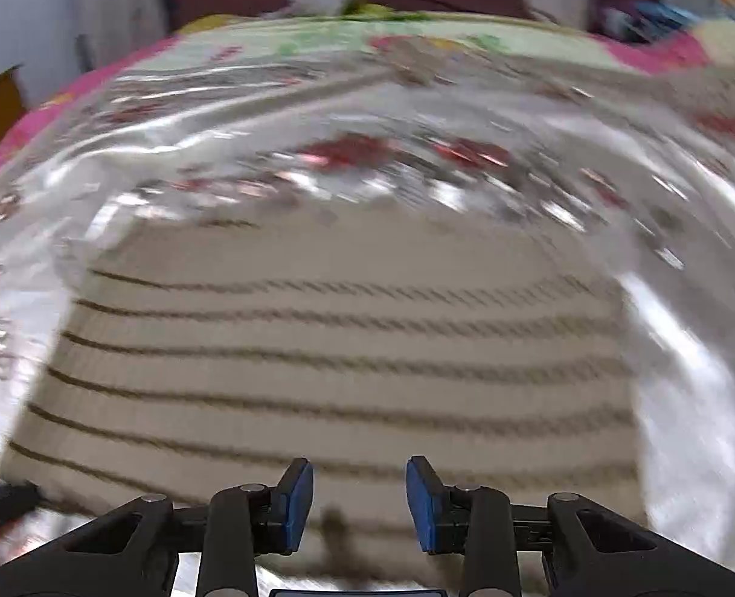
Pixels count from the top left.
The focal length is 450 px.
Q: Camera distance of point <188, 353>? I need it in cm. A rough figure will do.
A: About 26 cm.
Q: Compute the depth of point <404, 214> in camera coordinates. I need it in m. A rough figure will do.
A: About 0.34 m.
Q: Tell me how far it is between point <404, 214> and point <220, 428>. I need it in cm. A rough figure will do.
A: About 21 cm.
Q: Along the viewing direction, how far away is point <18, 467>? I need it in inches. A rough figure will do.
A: About 8 in.
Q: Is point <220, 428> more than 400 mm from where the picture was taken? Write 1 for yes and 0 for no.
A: 0
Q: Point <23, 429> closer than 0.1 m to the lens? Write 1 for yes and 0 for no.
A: 0
